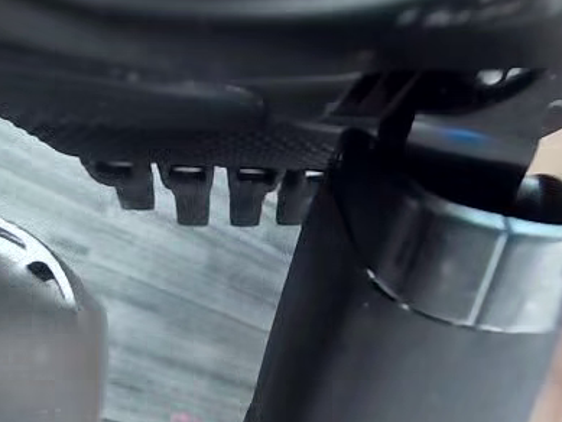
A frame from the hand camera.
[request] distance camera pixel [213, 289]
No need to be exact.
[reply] Roughly 581mm.
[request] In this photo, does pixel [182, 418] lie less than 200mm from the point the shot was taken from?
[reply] no
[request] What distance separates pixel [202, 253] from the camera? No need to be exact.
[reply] About 584mm.
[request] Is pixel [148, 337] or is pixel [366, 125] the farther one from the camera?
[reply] I think pixel [148, 337].
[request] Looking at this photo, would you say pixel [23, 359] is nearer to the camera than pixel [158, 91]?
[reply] no
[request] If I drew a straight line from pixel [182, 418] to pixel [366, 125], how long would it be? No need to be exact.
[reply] I get 558mm.
